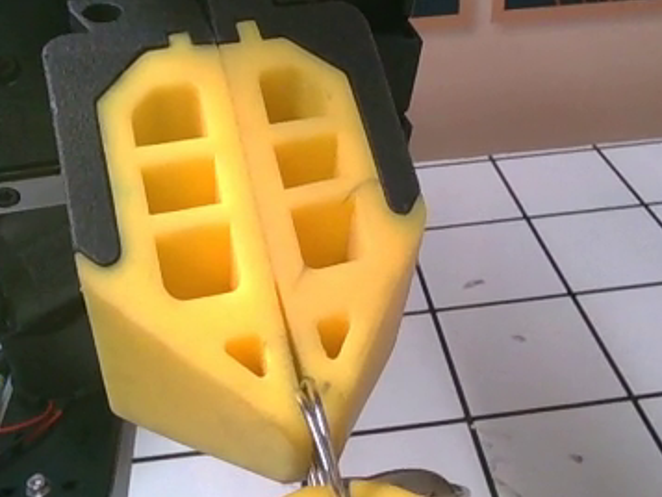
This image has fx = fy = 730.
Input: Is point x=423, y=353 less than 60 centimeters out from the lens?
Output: yes
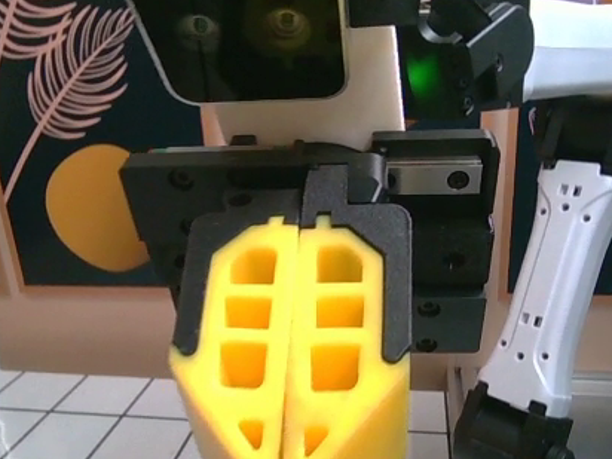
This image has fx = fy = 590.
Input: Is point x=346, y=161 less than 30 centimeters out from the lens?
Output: yes
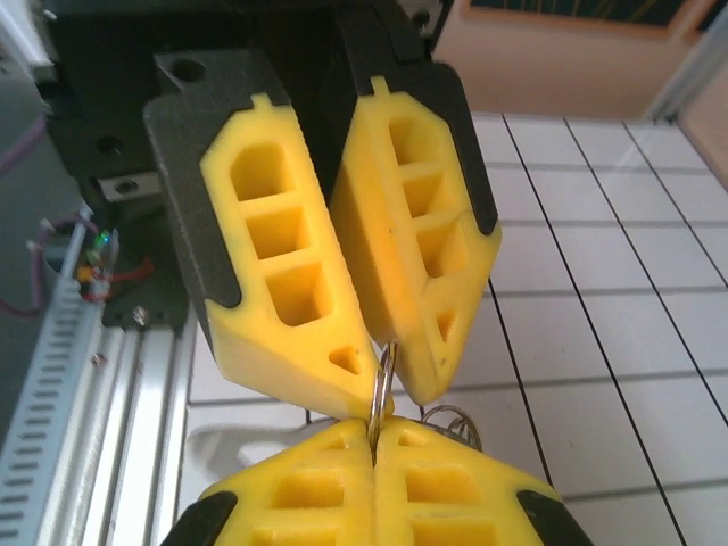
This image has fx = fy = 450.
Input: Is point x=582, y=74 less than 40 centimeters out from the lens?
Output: no
